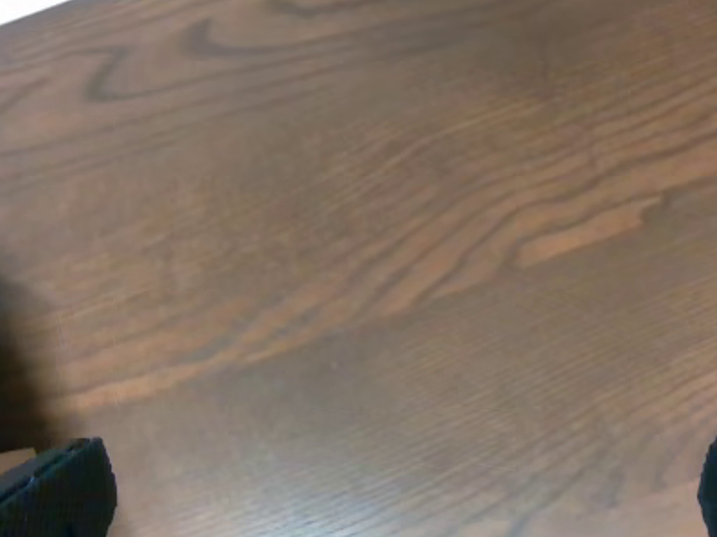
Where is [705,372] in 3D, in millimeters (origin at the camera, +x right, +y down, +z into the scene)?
(248, 75, 400)

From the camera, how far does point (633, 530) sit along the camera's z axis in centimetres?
39.0

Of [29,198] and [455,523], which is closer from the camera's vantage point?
[455,523]

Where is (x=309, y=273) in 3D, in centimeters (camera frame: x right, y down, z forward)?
(-3.6, 0.4, 45.2)

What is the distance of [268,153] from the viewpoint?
0.473 metres

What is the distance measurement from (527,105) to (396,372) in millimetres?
232

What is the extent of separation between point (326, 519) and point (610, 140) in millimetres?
354

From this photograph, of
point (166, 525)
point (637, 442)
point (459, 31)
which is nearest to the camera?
point (637, 442)

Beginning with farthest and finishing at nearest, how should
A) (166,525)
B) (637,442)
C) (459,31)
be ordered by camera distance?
(459,31) > (166,525) > (637,442)

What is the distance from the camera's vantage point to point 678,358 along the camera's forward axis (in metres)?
0.404

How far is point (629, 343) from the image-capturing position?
0.411m

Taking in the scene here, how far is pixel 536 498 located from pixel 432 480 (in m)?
0.074

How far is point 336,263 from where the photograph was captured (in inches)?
17.74

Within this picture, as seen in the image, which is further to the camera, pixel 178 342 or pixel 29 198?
pixel 29 198

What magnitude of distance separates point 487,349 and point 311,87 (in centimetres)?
25.2

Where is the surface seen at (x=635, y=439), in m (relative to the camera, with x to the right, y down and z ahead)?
(0.196, 0.121, 0.400)

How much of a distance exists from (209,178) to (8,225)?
17.2 centimetres

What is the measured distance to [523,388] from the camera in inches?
16.38

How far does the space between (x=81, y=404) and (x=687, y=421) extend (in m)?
0.449

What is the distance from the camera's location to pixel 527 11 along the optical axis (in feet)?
1.521

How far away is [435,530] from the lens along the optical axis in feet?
1.341

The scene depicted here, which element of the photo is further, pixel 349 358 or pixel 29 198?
pixel 29 198

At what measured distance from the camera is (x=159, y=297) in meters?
0.466
